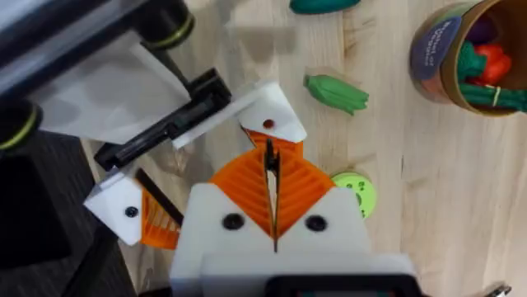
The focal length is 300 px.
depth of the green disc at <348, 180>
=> That's 45.0 cm.
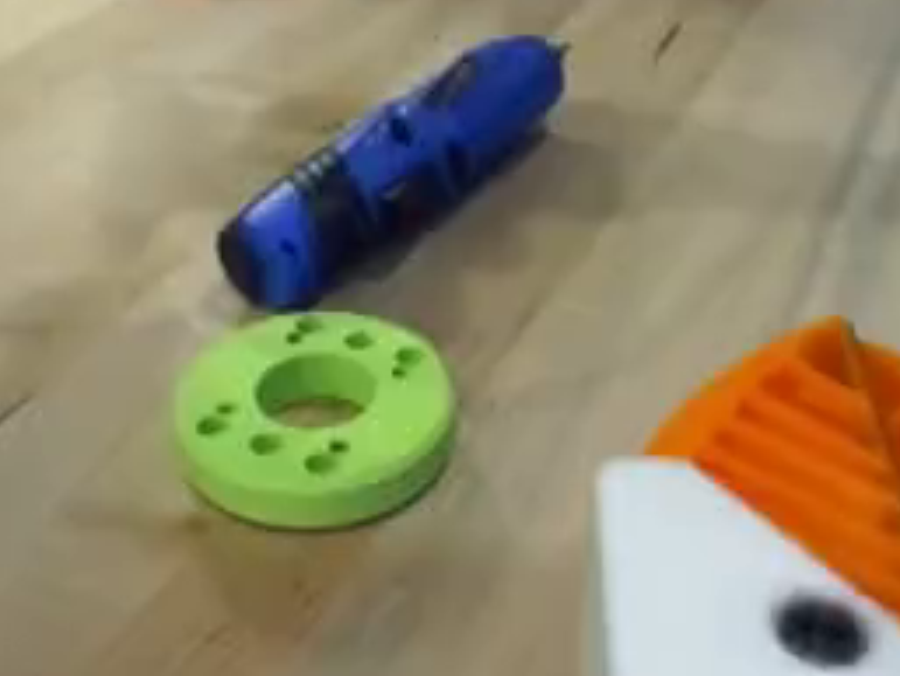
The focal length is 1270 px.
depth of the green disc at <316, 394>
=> That's 42.8 cm.
